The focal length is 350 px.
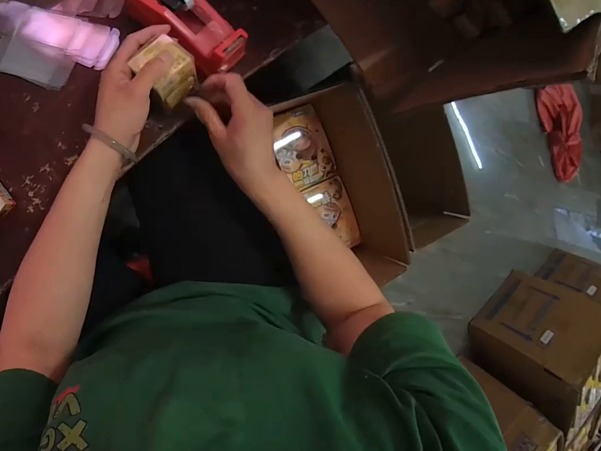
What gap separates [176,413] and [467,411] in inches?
8.06

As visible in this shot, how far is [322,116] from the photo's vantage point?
2.762 feet

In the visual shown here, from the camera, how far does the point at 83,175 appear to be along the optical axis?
0.872 feet

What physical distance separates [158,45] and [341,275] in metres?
0.32

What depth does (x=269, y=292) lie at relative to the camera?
0.44 meters

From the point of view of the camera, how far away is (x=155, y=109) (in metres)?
0.37

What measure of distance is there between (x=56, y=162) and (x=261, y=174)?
0.811ft

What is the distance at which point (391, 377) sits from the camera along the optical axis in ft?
0.83

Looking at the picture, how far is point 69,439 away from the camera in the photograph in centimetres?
15.2

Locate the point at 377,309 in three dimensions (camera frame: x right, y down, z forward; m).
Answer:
(0.102, 0.103, 0.431)

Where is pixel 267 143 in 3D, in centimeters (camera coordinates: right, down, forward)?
(-3.4, -8.9, 37.4)

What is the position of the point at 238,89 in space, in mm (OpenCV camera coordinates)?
(-56, -141, 339)

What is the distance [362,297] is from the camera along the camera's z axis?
1.364 feet

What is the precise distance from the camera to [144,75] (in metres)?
0.28

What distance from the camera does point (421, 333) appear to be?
32.1 cm
